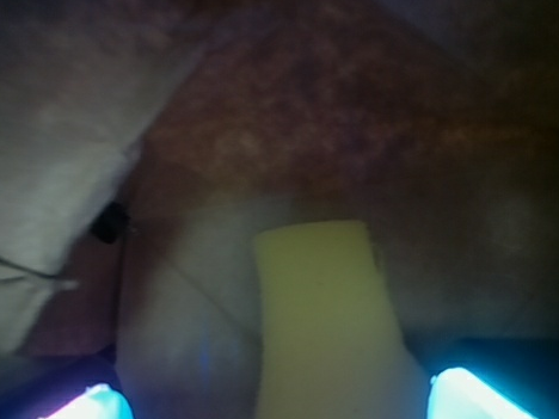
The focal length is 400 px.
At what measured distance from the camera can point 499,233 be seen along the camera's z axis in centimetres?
9.0

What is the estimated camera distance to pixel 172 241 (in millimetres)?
104

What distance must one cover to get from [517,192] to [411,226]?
25mm

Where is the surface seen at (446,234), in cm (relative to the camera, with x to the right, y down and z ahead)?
(3.9, 0.6, 9.3)

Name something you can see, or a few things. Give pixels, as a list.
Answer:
- green sponge [326, 344]

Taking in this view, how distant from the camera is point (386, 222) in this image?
9.6 centimetres

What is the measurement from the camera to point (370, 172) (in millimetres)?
99

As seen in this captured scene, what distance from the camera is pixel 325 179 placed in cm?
10.0

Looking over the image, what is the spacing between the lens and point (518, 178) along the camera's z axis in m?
0.091

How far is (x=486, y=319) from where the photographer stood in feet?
0.290

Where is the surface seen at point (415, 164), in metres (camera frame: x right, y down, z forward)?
(0.032, -0.011, 0.096)

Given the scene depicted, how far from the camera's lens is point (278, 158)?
98 millimetres

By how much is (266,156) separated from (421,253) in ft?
0.142
